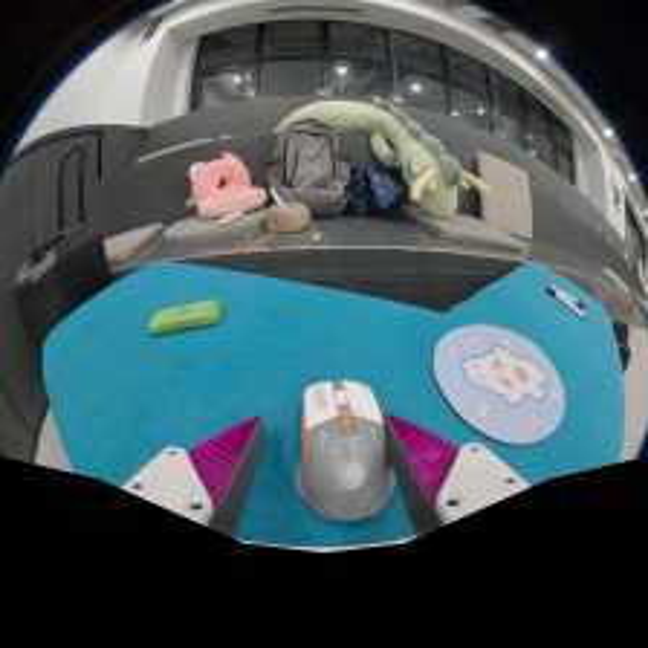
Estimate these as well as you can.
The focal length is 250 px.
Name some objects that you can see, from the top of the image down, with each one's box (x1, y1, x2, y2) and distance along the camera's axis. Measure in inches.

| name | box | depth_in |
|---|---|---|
| green dinosaur plush toy | [275, 98, 489, 220] | 29.5 |
| gray backpack | [266, 119, 350, 217] | 33.3 |
| gray cushion | [474, 150, 532, 240] | 40.6 |
| pink neck pillow | [185, 153, 266, 217] | 36.0 |
| dark blue bag | [344, 165, 405, 217] | 36.1 |
| beige pouch | [266, 202, 312, 234] | 29.0 |
| gray cushion | [402, 205, 526, 252] | 31.9 |
| gray cushion | [165, 208, 266, 243] | 28.6 |
| gray cushion | [104, 223, 165, 266] | 26.0 |
| green case | [148, 301, 220, 336] | 12.4 |
| round blue mouse pad | [434, 324, 567, 446] | 9.1 |

